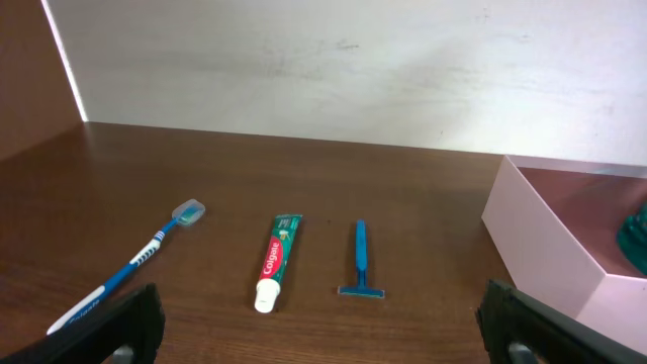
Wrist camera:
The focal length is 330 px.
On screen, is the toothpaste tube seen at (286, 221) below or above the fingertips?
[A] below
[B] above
B
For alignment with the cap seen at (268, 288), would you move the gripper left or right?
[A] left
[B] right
A
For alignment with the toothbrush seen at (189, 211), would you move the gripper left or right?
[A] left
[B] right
A
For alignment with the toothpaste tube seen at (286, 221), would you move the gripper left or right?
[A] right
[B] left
B
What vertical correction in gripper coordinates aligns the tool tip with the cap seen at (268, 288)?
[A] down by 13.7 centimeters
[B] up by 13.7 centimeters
A
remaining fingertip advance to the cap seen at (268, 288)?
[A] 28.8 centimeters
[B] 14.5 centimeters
B
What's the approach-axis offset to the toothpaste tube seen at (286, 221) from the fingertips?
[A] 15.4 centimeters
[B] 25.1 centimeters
B
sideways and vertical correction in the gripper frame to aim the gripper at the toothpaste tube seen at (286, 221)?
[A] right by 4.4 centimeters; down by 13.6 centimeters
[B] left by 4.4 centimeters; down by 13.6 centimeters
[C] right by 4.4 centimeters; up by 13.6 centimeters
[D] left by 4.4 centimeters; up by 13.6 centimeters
B
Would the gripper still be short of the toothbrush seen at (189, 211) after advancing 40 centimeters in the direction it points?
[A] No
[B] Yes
A
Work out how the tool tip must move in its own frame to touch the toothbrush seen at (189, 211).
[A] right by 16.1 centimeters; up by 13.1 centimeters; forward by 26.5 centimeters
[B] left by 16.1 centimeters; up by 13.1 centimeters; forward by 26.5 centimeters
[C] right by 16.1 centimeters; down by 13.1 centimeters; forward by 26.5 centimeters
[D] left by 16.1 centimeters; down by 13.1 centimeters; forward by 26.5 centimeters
D
